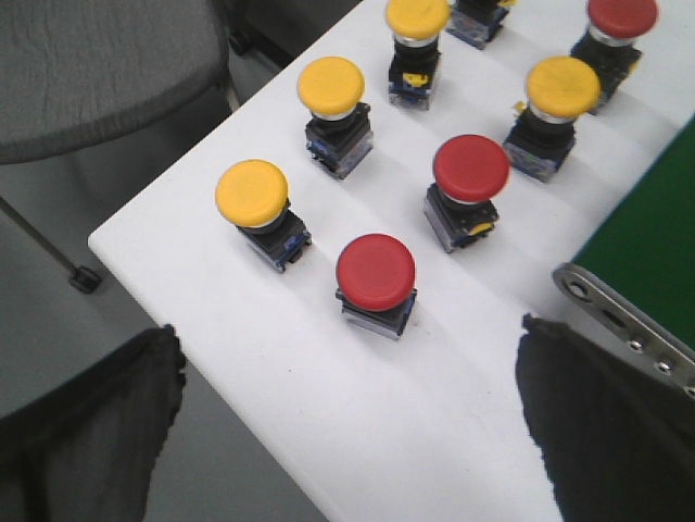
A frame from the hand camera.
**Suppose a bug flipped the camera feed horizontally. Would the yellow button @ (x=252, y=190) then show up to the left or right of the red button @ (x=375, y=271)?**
right

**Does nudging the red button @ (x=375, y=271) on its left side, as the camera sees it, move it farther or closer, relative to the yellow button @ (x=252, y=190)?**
farther

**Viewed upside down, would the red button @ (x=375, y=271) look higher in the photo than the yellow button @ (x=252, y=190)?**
yes

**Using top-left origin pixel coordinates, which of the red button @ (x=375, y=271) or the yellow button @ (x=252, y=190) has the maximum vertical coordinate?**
the red button

